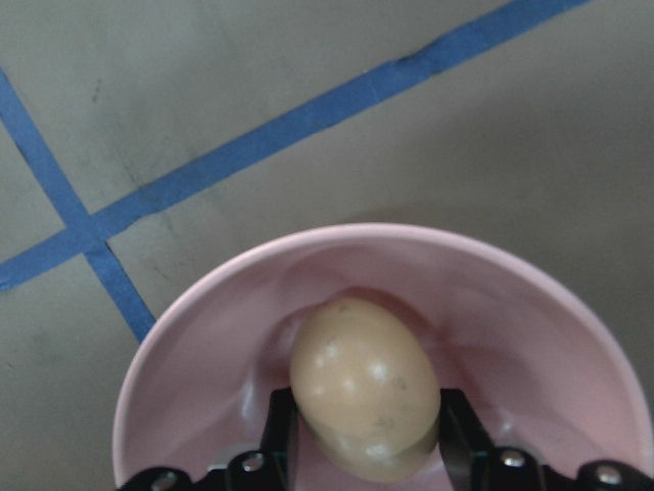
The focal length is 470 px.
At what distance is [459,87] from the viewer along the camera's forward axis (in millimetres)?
146

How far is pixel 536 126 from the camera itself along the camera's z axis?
0.481ft

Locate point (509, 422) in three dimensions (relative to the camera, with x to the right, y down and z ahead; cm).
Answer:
(5.7, 5.7, 15.0)

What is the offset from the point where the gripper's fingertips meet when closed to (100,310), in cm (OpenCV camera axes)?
(-9.6, -3.5, 1.2)

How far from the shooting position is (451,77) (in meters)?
0.145

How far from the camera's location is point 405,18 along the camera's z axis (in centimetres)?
14.3

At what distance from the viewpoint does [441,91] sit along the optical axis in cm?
14.6

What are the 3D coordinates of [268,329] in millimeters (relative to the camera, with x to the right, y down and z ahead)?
(-21, 28, 156)

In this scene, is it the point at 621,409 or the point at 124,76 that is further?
the point at 124,76

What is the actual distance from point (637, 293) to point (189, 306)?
14.2cm

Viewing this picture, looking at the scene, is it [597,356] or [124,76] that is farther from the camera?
[124,76]

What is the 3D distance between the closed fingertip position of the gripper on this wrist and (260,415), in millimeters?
37

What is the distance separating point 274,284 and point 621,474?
0.319 ft

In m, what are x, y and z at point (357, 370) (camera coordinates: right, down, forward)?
(0.007, 0.036, 0.135)

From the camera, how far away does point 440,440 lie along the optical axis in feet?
0.497

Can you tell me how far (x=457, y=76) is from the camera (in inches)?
5.71

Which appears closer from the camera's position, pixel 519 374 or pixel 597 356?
pixel 597 356

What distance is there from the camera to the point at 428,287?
0.145 metres

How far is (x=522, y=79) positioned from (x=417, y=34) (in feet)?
0.115

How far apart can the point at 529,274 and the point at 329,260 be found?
60 mm

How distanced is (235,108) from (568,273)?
0.122m

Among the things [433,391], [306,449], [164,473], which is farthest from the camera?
[306,449]

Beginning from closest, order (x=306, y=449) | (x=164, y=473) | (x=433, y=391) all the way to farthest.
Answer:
(x=164, y=473) < (x=433, y=391) < (x=306, y=449)

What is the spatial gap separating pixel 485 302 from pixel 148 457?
0.104 m

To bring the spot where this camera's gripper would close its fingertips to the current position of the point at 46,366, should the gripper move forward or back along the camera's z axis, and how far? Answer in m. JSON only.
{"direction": "forward", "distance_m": 0.019}

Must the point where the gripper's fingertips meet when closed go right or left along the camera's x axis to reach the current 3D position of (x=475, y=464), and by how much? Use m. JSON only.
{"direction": "right", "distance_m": 0.024}

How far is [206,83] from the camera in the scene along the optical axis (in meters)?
0.151
